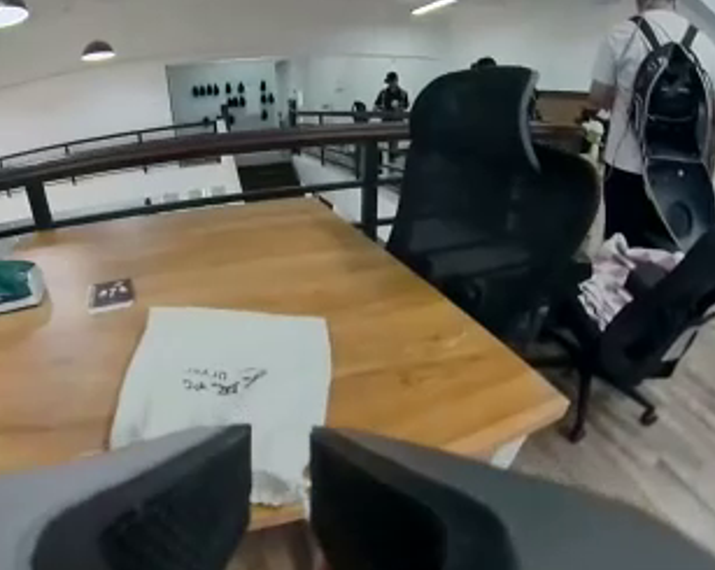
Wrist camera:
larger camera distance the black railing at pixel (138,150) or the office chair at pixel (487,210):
the black railing
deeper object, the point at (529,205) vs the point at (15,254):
the point at (15,254)
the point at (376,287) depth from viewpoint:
63.8 cm
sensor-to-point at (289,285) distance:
63.2 cm
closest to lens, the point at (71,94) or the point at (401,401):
the point at (401,401)
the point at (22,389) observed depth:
32.7 cm
